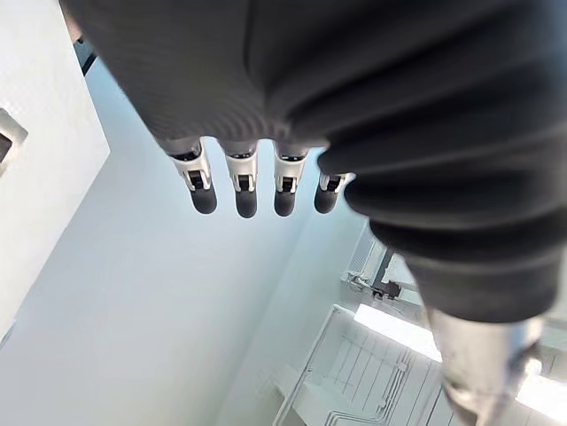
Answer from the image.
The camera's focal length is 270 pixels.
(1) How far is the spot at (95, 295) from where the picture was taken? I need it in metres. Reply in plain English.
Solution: From the lens, the spot at (95, 295) is about 1.330 metres away.
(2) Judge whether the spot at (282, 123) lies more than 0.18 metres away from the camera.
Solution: No.
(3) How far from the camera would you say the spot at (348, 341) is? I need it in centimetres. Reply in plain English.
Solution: Seen from the camera, the spot at (348, 341) lies at a depth of 186.4 centimetres.
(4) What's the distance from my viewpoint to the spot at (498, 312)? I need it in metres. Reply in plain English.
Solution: From the lens, the spot at (498, 312) is about 0.070 metres away.
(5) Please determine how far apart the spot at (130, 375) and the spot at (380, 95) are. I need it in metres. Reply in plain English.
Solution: A straight line from the spot at (130, 375) to the spot at (380, 95) would be 1.847 metres long.
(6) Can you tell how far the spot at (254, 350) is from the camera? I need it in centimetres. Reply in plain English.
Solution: Looking through the camera, the spot at (254, 350) is about 173.8 centimetres away.
